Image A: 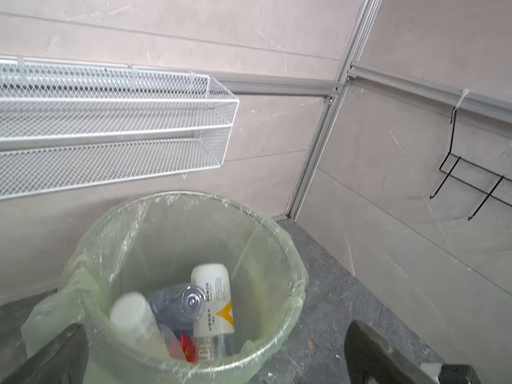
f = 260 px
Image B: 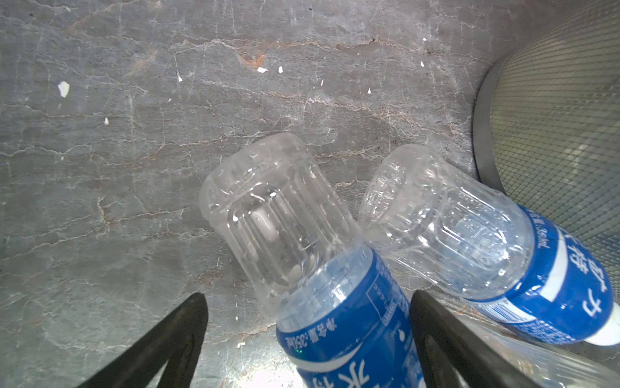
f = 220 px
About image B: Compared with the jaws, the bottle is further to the right in the image.
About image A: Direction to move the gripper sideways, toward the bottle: left.
